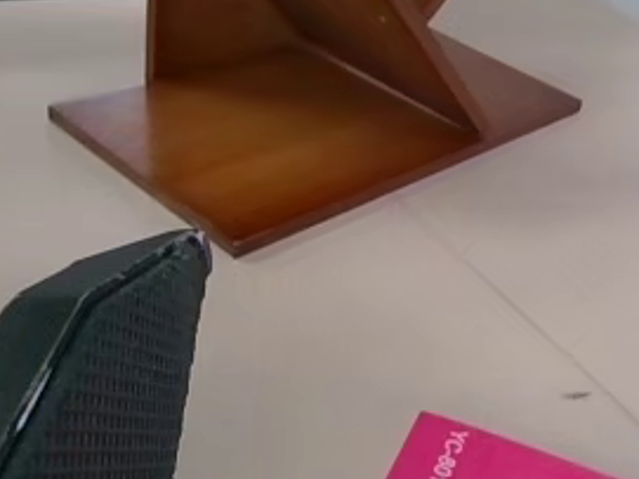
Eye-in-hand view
camera to the surface at (524, 373) distance pls
No need to be exact.
~37 centimetres
Work out how far the surface at (194, 296) is from the camera's viewpoint. No need to be exact.
~10 centimetres
depth check: the surface at (557, 112) beyond the surface at (173, 218)?
yes
For this image, is the surface at (376, 201) less than 60 centimetres away from the camera?
yes
closest to cam between the surface at (71, 152) and the surface at (126, 305)?
the surface at (126, 305)
How far is the surface at (557, 112) to the surface at (376, 201)? No need to be exact.
~17 centimetres
